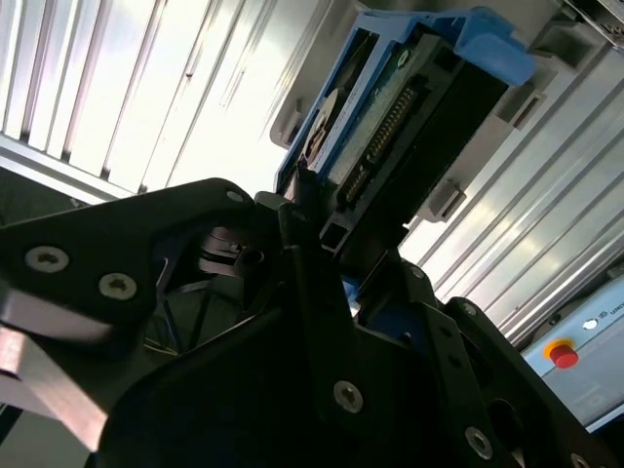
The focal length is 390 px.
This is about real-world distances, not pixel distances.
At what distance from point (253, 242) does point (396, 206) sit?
0.044 metres

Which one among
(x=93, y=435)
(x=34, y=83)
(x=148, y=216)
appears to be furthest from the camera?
(x=34, y=83)

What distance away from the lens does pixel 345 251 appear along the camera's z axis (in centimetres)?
12.6

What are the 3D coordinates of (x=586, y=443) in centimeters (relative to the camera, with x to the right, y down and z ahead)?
(6.2, 4.7, 8.5)

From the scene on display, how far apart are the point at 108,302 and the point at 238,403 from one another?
27 mm

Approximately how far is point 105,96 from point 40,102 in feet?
0.209

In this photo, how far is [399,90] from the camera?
11.0cm

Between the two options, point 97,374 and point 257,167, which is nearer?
point 97,374

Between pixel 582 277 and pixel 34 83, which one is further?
pixel 582 277

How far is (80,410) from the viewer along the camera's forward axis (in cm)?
6.1

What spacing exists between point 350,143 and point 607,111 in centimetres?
37.6

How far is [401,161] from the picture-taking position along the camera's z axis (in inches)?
4.36

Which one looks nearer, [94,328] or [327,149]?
[94,328]

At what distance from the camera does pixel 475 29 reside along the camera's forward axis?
0.302ft

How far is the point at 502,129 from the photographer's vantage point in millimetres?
375

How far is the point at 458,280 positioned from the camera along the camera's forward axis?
1.575 feet

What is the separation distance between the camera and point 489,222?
0.438 meters

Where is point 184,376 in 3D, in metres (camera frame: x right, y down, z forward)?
(-0.020, 0.024, 0.063)

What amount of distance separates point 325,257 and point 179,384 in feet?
0.157

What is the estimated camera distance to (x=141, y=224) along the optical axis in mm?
83

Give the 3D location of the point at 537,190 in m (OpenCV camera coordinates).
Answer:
(0.248, -0.045, 0.418)

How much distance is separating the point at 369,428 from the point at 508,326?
1.757ft

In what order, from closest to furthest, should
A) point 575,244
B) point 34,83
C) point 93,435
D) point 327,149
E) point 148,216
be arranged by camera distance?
1. point 93,435
2. point 148,216
3. point 327,149
4. point 34,83
5. point 575,244
